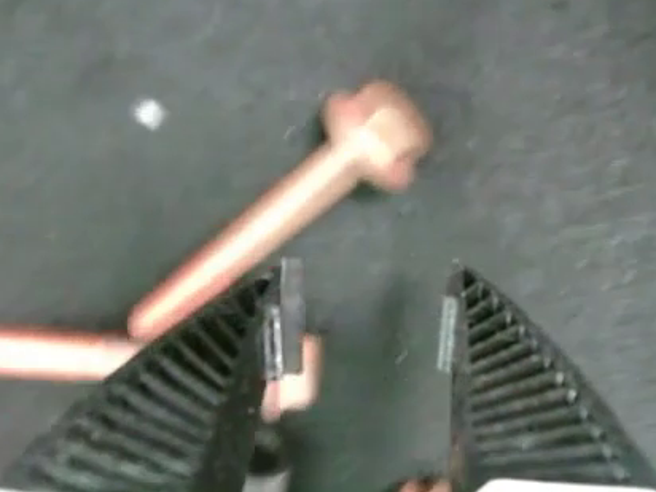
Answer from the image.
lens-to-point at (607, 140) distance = 13.4 centimeters
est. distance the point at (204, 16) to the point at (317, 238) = 4.9 centimeters
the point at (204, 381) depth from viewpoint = 10.2 centimeters
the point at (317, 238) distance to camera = 14.9 centimeters
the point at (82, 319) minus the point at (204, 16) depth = 3.3 centimeters
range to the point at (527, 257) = 14.7 centimeters
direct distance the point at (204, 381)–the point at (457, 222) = 6.5 centimeters
